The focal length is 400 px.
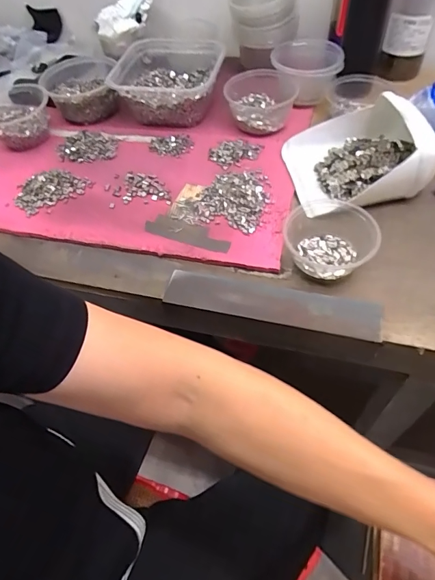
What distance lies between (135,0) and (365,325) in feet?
2.49

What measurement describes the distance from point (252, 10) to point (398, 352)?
0.56 meters

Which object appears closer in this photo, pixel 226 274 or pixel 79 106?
pixel 226 274

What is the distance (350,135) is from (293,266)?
248 millimetres

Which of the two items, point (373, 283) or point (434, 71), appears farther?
point (434, 71)

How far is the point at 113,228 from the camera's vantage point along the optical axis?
1.788ft

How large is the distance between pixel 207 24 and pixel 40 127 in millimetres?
365

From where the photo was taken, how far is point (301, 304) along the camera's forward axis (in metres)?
0.46

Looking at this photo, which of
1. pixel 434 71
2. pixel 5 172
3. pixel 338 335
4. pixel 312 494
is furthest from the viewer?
pixel 434 71

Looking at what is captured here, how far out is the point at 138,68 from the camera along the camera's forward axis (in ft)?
2.32

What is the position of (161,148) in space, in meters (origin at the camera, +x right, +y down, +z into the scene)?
(-0.089, -0.226, 0.639)

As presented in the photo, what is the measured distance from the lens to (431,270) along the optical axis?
48.5 centimetres

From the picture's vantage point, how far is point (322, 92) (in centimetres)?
64.4

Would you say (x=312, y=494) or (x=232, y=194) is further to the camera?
(x=232, y=194)

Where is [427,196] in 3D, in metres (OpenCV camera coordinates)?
(0.292, -0.129, 0.556)

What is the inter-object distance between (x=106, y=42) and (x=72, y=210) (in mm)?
399

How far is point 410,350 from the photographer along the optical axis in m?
0.43

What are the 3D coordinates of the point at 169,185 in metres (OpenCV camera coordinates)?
(-0.071, -0.153, 0.586)

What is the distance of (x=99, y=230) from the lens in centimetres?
54.3

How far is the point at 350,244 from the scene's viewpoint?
0.49 meters

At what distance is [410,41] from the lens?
26.34 inches

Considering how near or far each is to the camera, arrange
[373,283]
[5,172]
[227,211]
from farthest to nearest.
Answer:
[5,172]
[227,211]
[373,283]

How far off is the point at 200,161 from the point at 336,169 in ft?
0.67
